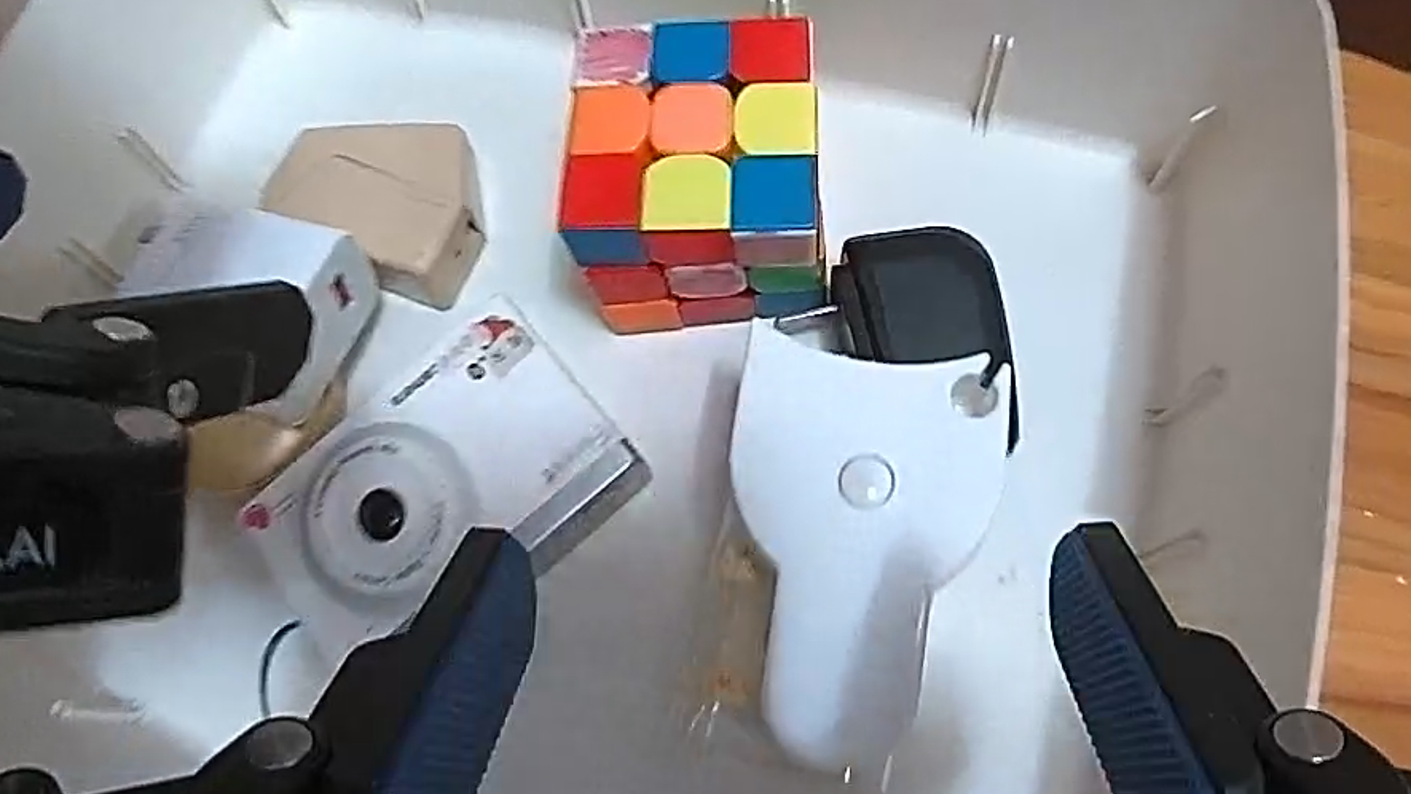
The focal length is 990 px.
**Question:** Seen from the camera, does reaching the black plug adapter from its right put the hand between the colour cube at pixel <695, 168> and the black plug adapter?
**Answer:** No.

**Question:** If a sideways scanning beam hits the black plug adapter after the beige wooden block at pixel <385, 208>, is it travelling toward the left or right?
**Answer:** Right.

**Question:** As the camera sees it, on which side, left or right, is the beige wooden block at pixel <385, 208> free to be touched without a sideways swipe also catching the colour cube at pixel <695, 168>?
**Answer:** Left.

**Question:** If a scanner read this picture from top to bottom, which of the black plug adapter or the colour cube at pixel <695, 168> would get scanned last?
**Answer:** The black plug adapter.

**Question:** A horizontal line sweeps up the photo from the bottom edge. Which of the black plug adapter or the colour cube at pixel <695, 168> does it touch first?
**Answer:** The black plug adapter.

